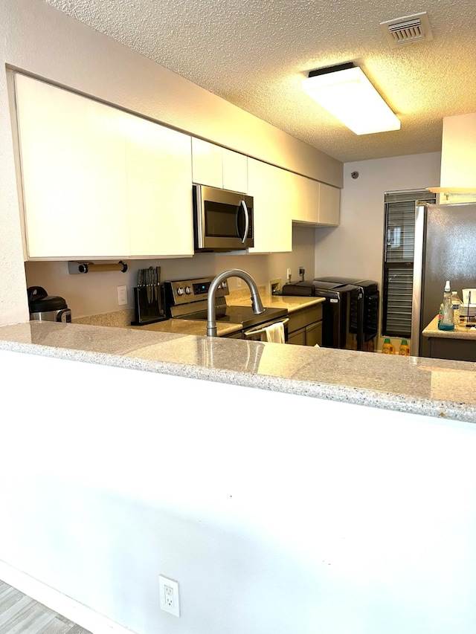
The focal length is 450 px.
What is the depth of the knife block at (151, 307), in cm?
268.2
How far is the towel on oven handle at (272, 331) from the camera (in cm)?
298.9
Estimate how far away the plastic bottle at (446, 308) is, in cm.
253.9
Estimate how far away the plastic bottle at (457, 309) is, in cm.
279.3
